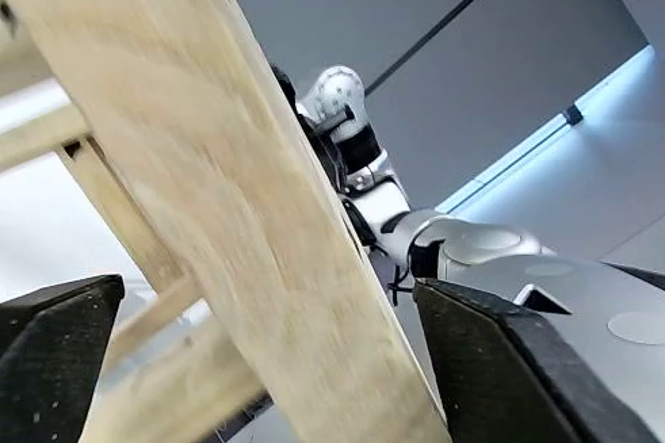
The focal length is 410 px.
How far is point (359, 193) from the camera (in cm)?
43.8
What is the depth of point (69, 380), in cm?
7.7
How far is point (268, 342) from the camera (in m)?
0.086
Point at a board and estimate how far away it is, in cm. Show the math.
Position in the image: (209, 198)
Edges: (150, 219), (297, 124)
Apparent size = sqrt((297 - 150)^2 + (219 - 124)^2) = 175 px
Actual size: about 3.4 cm
Depth = focal length * actual size / apparent size = 410 * 3.4 / 175 = 8.0 cm
